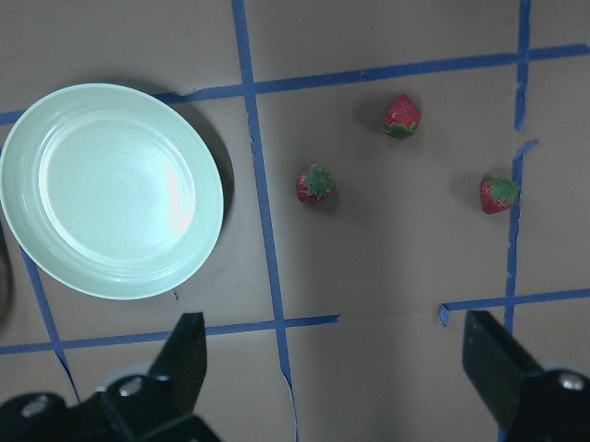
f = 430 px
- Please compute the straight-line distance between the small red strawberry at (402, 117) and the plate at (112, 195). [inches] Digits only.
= 10.6
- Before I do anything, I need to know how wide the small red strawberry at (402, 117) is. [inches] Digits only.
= 1.1
